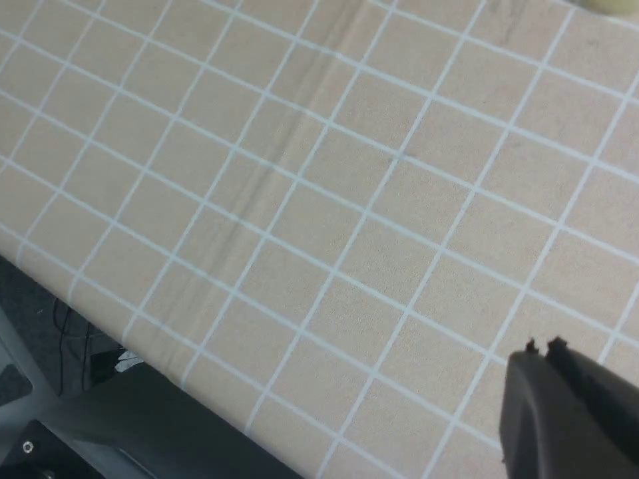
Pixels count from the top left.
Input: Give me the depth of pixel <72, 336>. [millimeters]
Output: 1328
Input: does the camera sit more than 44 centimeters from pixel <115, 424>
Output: Yes.
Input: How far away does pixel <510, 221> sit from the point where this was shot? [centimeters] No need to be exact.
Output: 33
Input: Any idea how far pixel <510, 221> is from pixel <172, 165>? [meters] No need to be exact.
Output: 0.21
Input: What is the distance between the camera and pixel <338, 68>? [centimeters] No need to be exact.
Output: 38
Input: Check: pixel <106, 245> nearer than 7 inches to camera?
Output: No.
